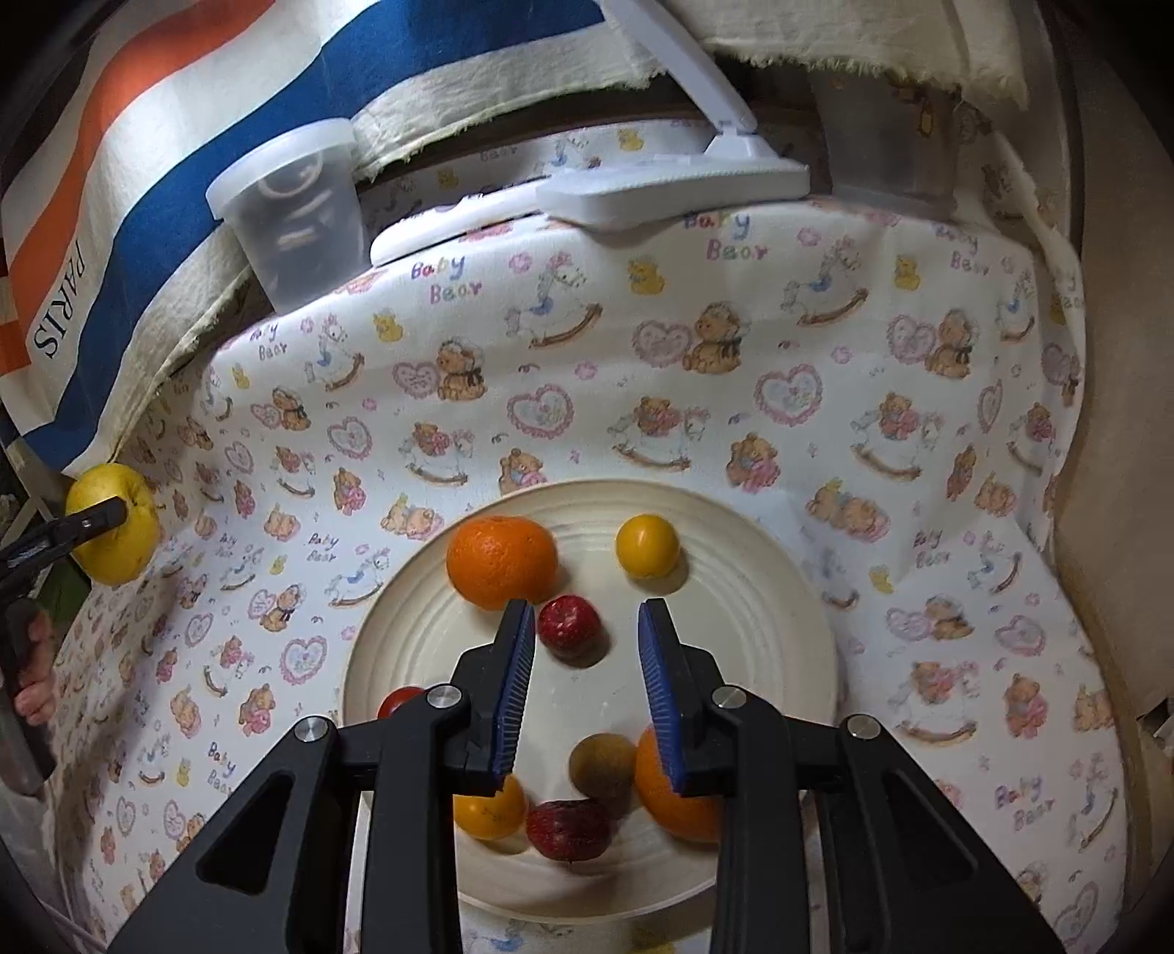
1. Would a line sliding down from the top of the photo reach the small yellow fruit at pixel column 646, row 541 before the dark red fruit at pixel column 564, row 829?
Yes.
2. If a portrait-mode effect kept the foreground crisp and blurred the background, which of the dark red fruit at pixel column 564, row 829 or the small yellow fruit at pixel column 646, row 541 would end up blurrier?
The small yellow fruit.
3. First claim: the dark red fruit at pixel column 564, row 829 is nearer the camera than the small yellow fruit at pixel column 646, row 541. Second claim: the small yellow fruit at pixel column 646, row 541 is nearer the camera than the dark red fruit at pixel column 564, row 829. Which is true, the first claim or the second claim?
The first claim.
